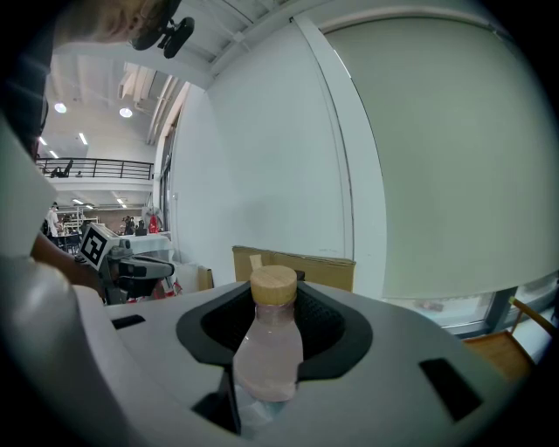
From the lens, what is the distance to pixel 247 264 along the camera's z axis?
64.6 centimetres

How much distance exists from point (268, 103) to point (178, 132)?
231.2cm

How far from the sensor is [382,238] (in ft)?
1.040

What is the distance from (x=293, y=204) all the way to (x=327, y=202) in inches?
5.12

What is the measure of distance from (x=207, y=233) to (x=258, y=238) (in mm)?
563

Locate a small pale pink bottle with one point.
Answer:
[267, 354]

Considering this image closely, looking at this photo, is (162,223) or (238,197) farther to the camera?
(162,223)

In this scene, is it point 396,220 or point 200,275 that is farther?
point 200,275

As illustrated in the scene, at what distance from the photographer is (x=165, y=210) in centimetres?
345.0

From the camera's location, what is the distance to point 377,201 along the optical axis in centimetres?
32.0

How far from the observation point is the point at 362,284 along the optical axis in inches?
13.64

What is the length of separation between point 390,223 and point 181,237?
6.326 feet

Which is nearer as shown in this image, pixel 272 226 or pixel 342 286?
pixel 342 286

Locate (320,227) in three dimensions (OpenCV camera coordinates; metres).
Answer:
(0.147, 0.022, 0.449)

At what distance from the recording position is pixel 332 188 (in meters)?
0.419

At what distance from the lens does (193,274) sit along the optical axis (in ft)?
3.323

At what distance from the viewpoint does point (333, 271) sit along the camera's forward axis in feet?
1.281

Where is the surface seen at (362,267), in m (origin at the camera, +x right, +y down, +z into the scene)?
(0.253, 0.141, 0.347)
